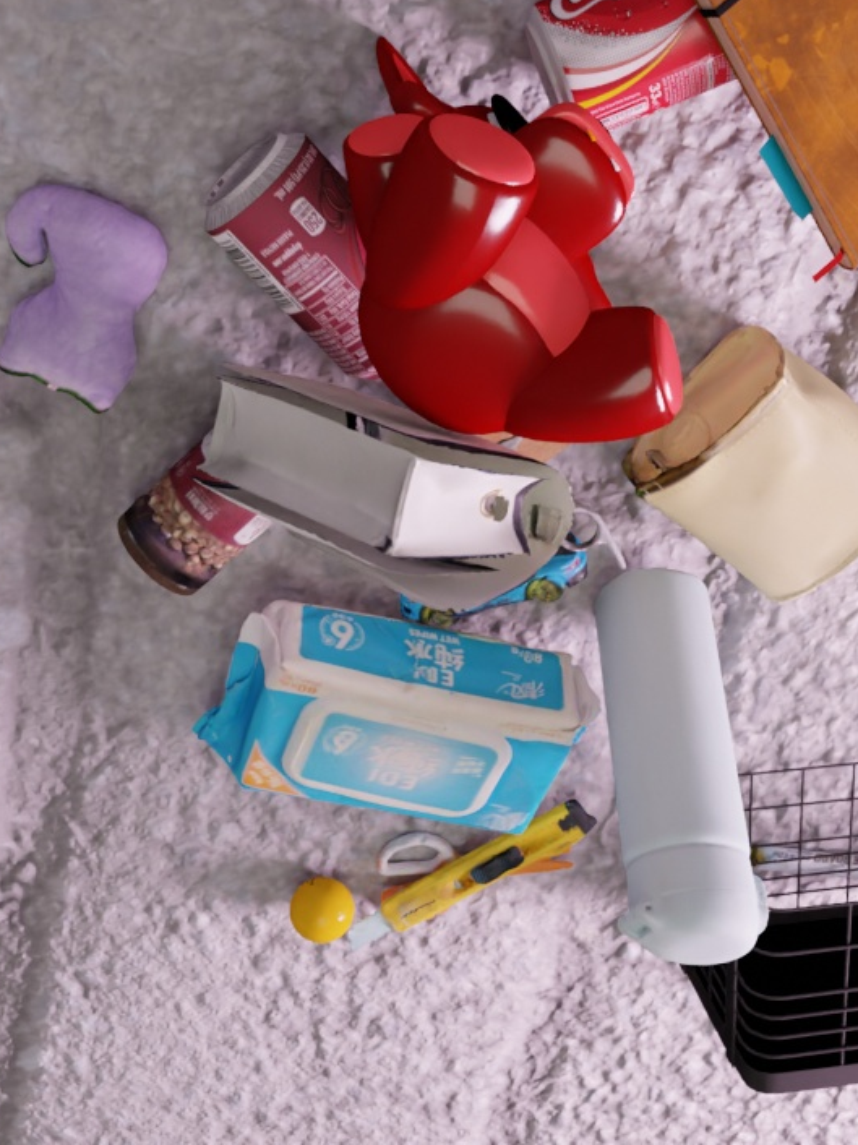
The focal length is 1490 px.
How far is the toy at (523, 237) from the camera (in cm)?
63.6
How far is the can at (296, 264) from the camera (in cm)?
70.1
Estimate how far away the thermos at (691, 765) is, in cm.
79.0
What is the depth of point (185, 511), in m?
0.730
